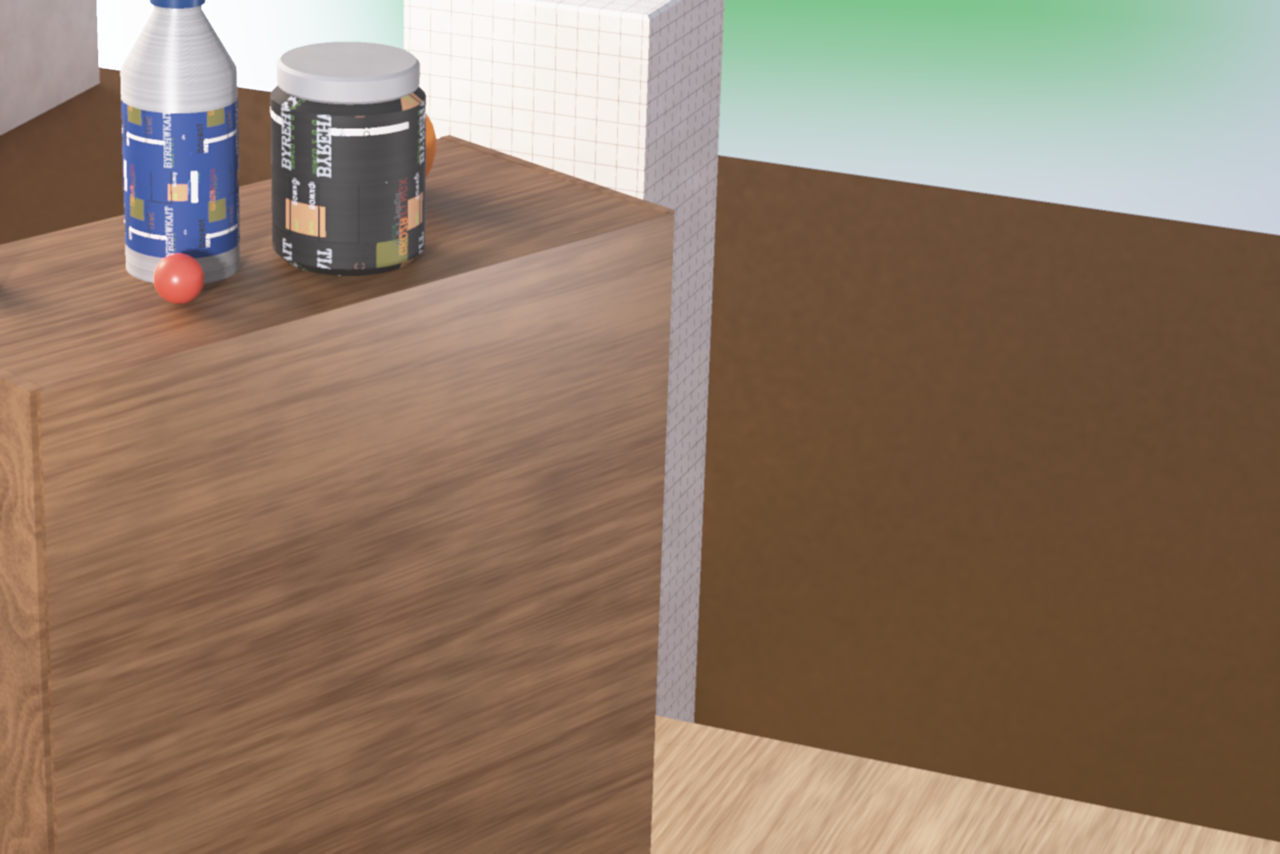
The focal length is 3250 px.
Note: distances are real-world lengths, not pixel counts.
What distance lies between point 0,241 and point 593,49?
3166 millimetres

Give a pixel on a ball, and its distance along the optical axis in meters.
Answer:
(178,278), 1.720 meters

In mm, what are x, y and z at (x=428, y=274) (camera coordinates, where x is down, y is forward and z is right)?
(-84, 1793, -117)

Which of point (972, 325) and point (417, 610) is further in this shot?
point (972, 325)

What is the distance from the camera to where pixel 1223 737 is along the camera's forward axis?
14.199 feet

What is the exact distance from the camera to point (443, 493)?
183.6 cm

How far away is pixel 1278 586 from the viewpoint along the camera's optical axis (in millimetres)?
4790

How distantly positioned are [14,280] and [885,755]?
2.622 m

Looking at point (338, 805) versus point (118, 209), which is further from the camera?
point (118, 209)

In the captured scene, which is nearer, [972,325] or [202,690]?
[202,690]

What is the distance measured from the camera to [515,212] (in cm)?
190.1

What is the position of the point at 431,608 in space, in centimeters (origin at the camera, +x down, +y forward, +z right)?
(10.4, 185.6, -11.9)

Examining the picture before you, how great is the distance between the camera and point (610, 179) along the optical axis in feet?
10.348

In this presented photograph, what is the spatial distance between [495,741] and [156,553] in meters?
0.312

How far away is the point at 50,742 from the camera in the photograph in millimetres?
1684

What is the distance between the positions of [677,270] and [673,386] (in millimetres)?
126

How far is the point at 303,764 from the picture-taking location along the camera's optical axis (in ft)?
5.964

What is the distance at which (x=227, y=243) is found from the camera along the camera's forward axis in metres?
1.770
